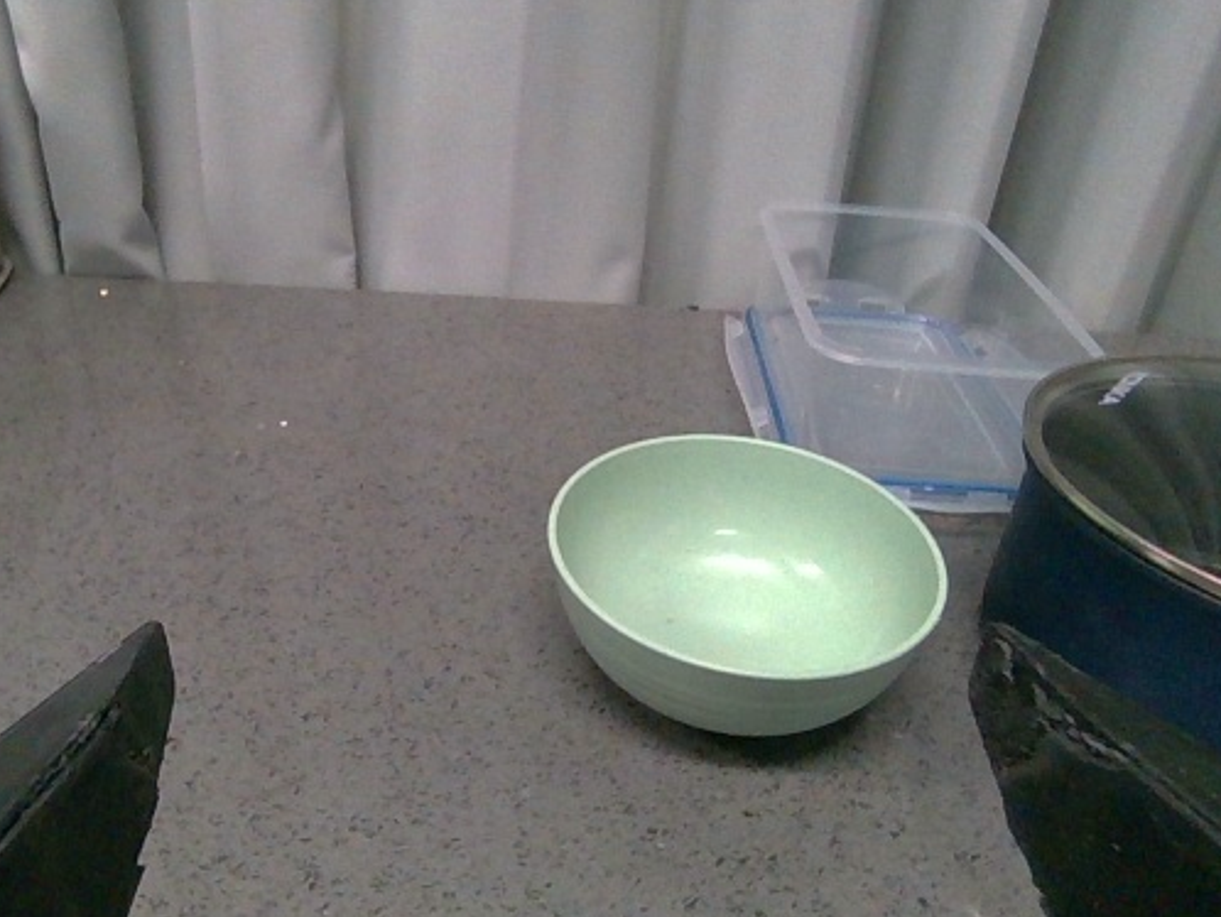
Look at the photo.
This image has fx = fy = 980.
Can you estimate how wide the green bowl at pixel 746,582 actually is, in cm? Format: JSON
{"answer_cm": 13}
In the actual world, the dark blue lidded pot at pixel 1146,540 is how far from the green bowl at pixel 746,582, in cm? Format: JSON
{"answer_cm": 14}
